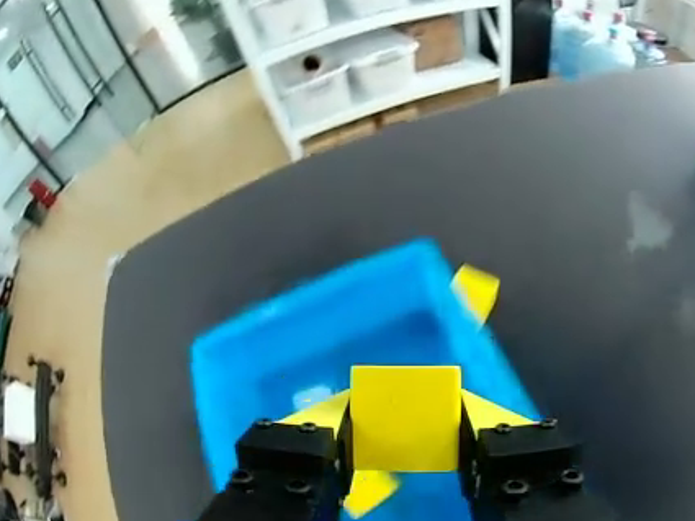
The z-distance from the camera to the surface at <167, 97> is 248.8 centimeters.
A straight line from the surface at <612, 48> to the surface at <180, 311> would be 181.7 centimeters long.
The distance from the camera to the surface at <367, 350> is 24.1 centimeters.
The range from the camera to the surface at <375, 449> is 9.7 centimeters.
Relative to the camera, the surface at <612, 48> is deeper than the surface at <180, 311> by 67.4 centimeters.
